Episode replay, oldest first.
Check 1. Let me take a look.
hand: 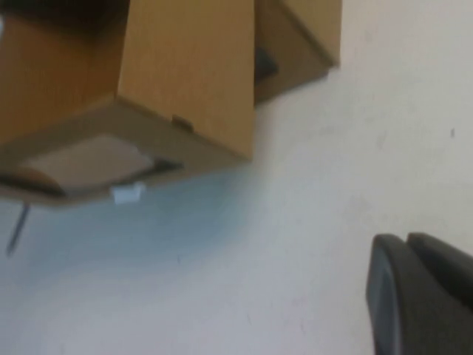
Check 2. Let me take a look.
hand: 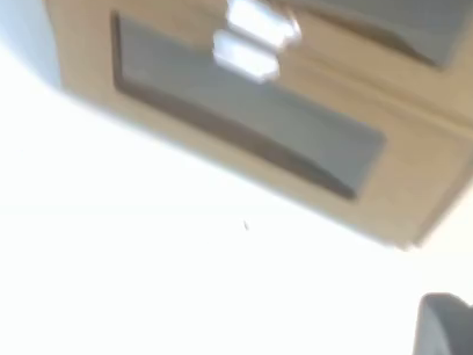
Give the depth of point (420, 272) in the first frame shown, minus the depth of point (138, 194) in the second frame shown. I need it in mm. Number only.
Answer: -394
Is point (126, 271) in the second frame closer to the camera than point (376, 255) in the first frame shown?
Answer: no
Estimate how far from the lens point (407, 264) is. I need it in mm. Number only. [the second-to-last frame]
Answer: 87
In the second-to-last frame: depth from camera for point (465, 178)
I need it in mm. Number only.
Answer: 260
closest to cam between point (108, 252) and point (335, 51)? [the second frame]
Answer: point (335, 51)
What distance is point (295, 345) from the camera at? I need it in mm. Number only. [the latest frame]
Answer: 431
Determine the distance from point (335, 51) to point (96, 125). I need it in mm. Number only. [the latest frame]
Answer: 217
